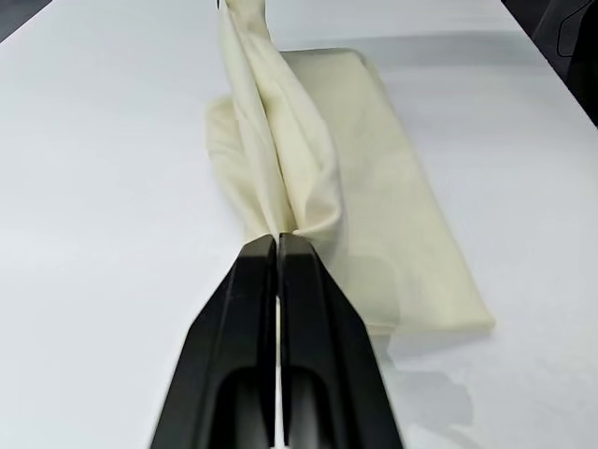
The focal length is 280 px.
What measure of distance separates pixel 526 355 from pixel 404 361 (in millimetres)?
62

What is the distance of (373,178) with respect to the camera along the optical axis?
19.9cm

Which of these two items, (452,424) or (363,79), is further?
(363,79)

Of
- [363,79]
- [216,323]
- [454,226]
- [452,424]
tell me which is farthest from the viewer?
[363,79]

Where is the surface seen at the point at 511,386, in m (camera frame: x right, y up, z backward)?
(0.102, -0.071, -0.134)

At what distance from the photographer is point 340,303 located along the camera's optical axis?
0.066m

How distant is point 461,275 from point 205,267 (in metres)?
0.155

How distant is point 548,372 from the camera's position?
13.6 centimetres

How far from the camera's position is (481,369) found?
13.9cm

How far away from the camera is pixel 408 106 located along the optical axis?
0.258 metres

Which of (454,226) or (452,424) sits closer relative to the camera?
(452,424)

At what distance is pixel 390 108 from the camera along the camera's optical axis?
25.1 cm

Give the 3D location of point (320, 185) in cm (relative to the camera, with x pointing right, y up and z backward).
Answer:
(0.9, 2.0, -11.2)

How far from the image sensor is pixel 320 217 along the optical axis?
0.360 ft

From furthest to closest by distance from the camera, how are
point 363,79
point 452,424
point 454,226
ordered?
point 363,79
point 454,226
point 452,424

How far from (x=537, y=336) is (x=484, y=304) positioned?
0.028 meters

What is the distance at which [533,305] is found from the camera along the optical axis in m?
0.155

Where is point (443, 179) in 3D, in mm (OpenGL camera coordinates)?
(107, 42, -208)

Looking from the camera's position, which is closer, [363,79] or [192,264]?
[192,264]

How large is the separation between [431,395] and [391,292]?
5.0cm

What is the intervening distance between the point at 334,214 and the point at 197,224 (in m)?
0.128

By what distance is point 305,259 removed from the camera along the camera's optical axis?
75 millimetres

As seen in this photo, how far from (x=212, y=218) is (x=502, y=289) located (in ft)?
0.618
